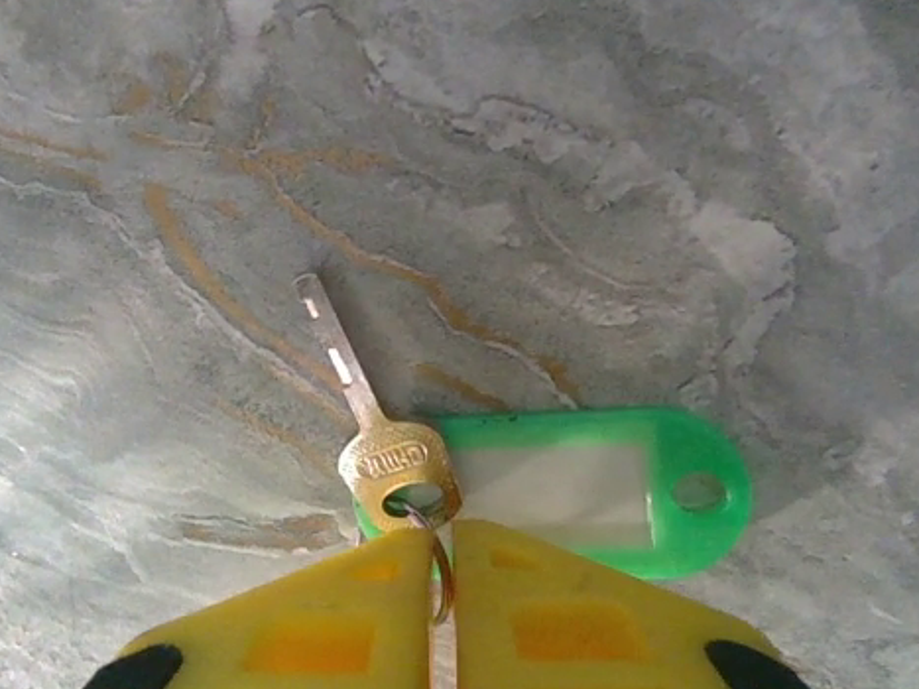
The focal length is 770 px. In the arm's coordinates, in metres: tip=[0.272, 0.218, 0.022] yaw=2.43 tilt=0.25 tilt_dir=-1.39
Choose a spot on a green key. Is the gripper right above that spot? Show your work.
Green key: pixel (394, 463)
Going straight down, the gripper lands at: (456, 521)
Offset right in the image ≈ -0.006 m
Offset up in the image ≈ 0.010 m
Image right, in the arm's axes = (cos(yaw), sin(yaw)) = (cos(2.43), sin(2.43)) = (-0.757, 0.653)
Image up, in the arm's axes = (-sin(yaw), cos(yaw)) = (-0.653, -0.757)
Move = offset right * image right + offset up * image up = -0.006 * (-0.757, 0.653) + 0.010 * (-0.653, -0.757) = (-0.002, -0.011) m
Target = tip + move = (0.272, 0.218) + (-0.002, -0.011) = (0.270, 0.207) m
Length of the move = sqrt((-0.002)^2 + (-0.011)^2) = 0.011 m
Lined up (within 0.02 m)? 0.011 < 0.02, so yes
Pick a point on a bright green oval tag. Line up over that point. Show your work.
Bright green oval tag: pixel (601, 481)
Going straight down, the gripper lands at: (456, 521)
Offset right in the image ≈ 0.019 m
Offset up in the image ≈ 0.009 m
Image right, in the arm's axes = (cos(yaw), sin(yaw)) = (cos(2.43), sin(2.43)) = (-0.757, 0.653)
Image up, in the arm's axes = (-sin(yaw), cos(yaw)) = (-0.653, -0.757)
Move = offset right * image right + offset up * image up = 0.019 * (-0.757, 0.653) + 0.009 * (-0.653, -0.757) = (-0.020, 0.006) m
Target = tip + move = (0.272, 0.218) + (-0.020, 0.006) = (0.252, 0.224) m
Length of the move = sqrt((-0.020)^2 + 0.006^2) = 0.021 m
Lined up already (within 0.02 m)? 0.021 >= 0.02, so no
